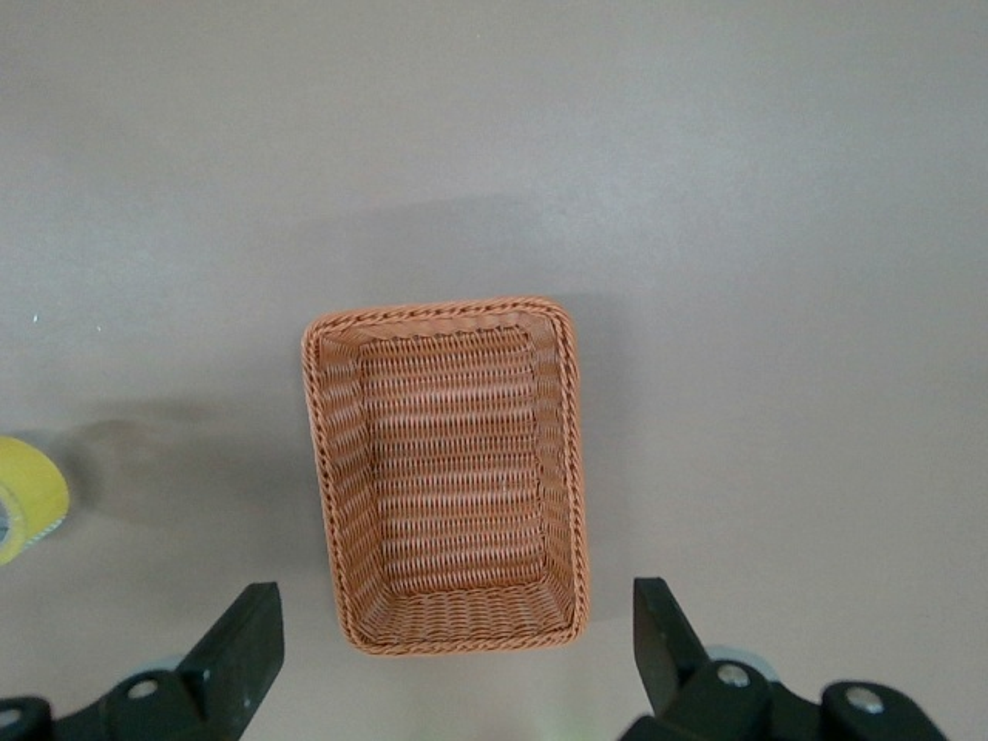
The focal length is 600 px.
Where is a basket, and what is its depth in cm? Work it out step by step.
Pixel: (443, 409)
Edges: (435, 305), (462, 651)
Size in pixels = sqrt((462 - 435)^2 + (651 - 305)^2) = 347 px
True size ≈ 34.1 cm
Depth = focal length * true size / size in pixels = 600 * 34.1 / 347 = 59.0 cm
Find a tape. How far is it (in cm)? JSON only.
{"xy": [33, 482], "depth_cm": 55.6}
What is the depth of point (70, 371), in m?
0.61
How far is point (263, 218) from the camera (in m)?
0.57
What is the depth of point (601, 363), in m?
0.59
